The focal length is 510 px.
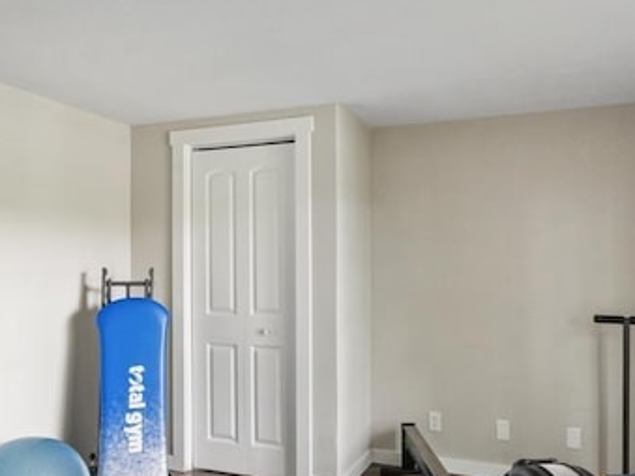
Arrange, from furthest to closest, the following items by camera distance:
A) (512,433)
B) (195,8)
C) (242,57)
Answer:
(512,433), (242,57), (195,8)

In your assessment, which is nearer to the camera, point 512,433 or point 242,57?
point 242,57

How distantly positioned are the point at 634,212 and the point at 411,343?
158 centimetres

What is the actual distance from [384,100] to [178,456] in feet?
8.66

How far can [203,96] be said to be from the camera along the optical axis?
3.07 m

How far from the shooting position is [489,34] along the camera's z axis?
7.32 feet

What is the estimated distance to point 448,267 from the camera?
3.37 meters

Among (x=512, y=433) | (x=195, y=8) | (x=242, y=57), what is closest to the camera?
(x=195, y=8)

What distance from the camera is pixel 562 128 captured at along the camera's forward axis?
10.4 ft

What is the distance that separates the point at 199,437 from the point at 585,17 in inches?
125

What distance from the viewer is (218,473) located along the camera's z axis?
3.32m

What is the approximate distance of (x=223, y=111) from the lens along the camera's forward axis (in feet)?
11.0

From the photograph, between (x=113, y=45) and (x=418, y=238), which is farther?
(x=418, y=238)

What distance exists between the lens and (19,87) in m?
3.00

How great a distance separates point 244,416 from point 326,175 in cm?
164

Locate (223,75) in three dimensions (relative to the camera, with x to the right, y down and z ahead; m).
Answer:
(-0.46, -0.80, 2.75)

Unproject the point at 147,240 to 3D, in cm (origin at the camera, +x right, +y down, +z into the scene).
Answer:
(-115, 4, 362)

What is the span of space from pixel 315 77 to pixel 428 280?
1481 mm

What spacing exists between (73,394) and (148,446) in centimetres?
66

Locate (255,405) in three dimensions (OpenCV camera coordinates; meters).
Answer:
(-0.40, 1.10, 3.26)

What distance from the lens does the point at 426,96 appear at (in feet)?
9.85

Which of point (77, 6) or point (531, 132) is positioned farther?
point (531, 132)

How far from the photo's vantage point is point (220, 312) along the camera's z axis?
3.42 m
